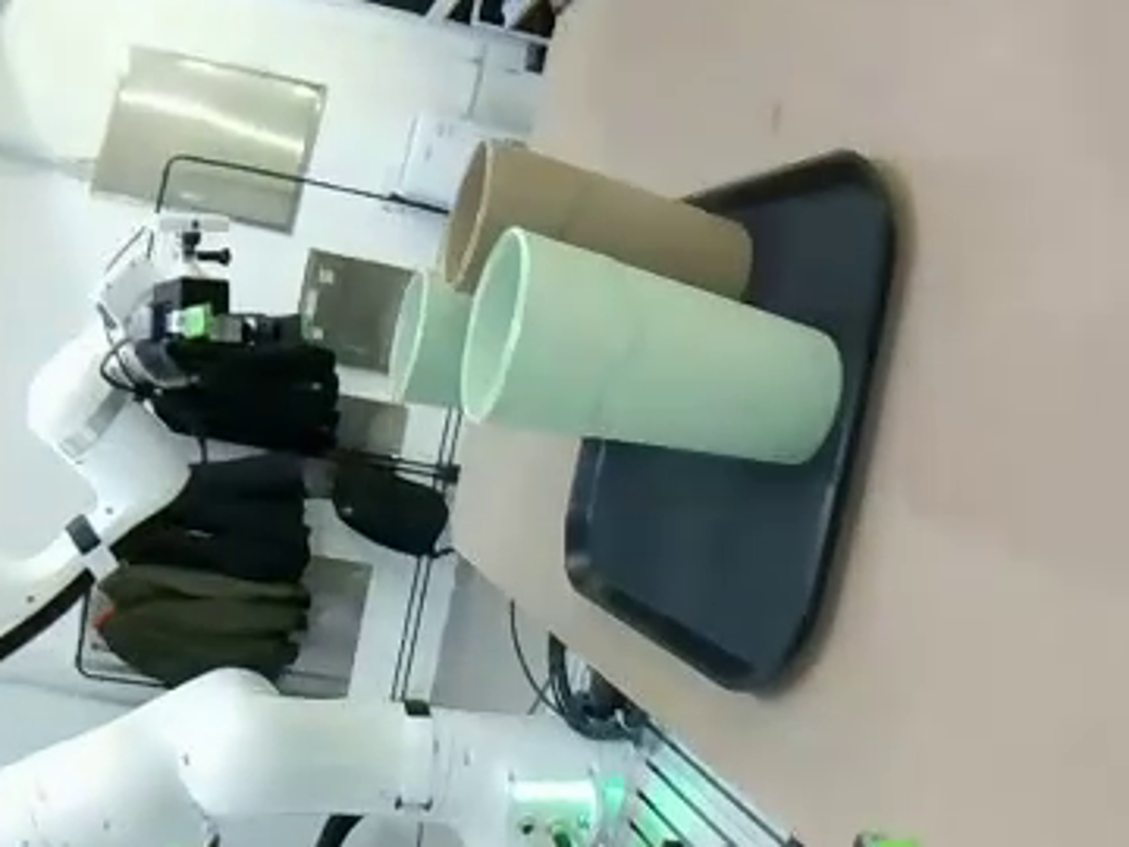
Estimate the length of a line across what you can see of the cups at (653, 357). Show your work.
True size: about 7.3 cm
Edges: (638, 445), (668, 281)
Apparent size = sqrt((668 - 638)^2 + (445 - 281)^2) = 167 px
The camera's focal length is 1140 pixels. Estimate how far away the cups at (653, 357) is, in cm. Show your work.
Distance = focal length * true size / apparent size = 1140 * 7.3 / 167 = 49.8 cm
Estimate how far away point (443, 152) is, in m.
4.467
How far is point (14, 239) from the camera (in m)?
4.090
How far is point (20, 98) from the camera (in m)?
4.034
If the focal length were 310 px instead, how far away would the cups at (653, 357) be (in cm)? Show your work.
Distance = focal length * true size / apparent size = 310 * 7.3 / 167 = 13.6 cm
